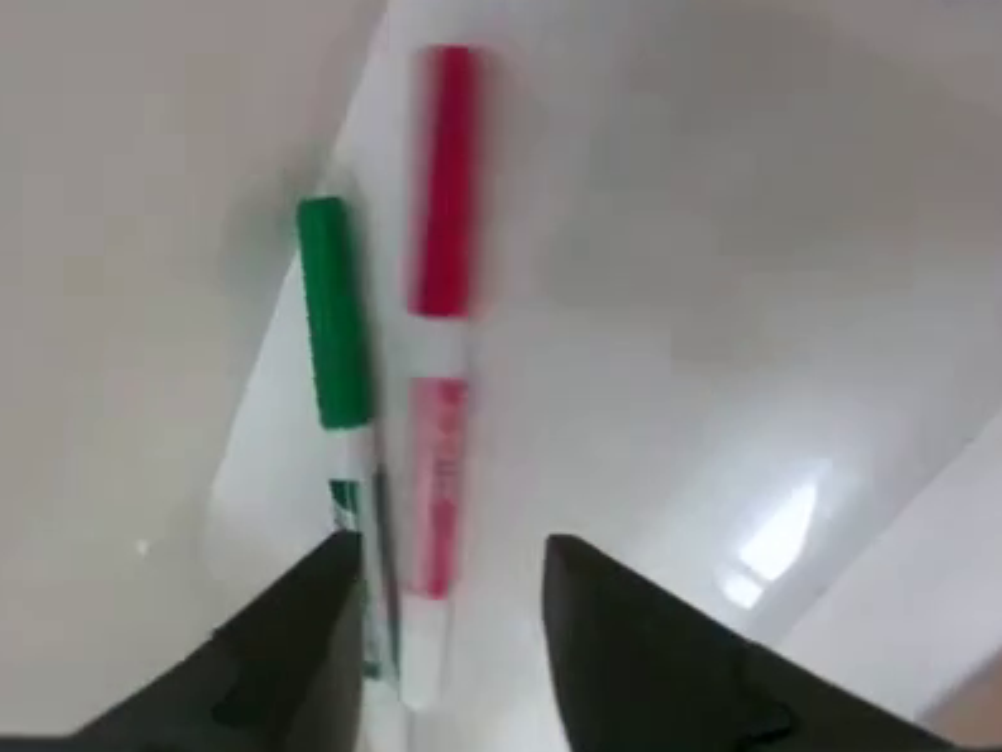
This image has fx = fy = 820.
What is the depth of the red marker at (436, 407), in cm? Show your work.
Physical size: about 14.3 cm
Opposite edges: (421, 708), (454, 48)
Size in pixels = sqrt((454 - 421)^2 + (708 - 48)^2) = 661 px
Depth = focal length * physical size / size in pixels = 820 * 14.3 / 661 = 17.7 cm
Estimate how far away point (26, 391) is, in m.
0.144
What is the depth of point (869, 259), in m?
0.123
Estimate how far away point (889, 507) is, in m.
0.131
